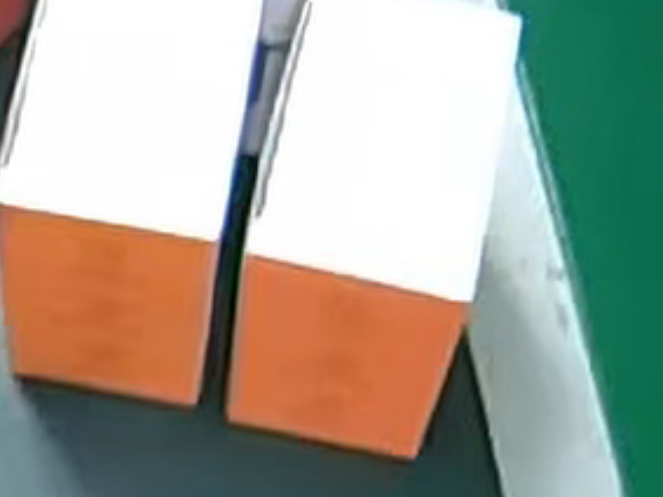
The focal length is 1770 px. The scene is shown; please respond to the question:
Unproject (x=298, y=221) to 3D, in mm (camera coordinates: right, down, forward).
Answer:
(-9, -7, 480)

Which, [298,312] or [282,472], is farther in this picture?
[282,472]

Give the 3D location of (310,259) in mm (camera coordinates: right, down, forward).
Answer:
(-6, 3, 476)

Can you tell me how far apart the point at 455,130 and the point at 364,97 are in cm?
2.7

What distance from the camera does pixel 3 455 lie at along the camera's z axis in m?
0.56

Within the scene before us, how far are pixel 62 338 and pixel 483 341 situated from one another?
137 mm

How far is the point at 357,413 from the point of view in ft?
1.81

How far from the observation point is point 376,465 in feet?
1.88

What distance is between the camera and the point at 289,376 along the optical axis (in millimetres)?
536

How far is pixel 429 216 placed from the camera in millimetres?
482

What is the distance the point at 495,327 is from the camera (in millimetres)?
583

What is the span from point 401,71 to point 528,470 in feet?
0.46

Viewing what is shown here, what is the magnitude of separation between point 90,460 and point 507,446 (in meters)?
0.13

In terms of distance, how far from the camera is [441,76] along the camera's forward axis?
50.6 cm

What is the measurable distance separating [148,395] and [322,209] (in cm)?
11.7

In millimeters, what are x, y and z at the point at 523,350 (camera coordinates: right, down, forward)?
(62, 33, 581)

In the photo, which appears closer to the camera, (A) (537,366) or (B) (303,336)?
(B) (303,336)

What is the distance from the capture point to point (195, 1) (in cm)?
52.3

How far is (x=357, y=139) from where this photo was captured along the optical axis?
494 millimetres

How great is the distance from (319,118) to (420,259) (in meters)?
0.05
